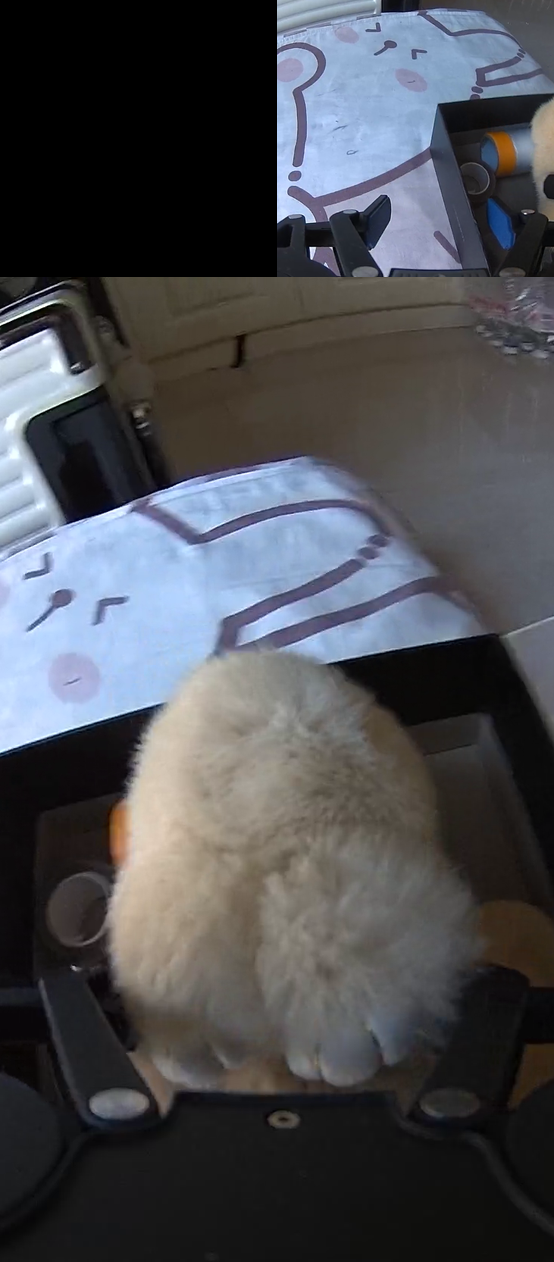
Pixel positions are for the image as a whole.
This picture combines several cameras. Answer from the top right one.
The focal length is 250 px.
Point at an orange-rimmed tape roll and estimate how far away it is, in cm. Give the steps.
Location: (501, 154)
Endpoints: (503, 129), (510, 175)
Size in the image = √((510 − 503)² + (175 − 129)²) = 47 px
Real size ≈ 4.0 cm
Distance from the camera = focal length × real size ÷ size in the image = 250 × 4.0 ÷ 47 = 21.3 cm
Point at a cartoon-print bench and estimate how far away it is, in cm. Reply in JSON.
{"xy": [306, 106], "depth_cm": 25.9}
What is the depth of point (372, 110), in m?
0.265
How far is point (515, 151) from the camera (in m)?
0.205
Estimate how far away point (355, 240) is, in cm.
7.8
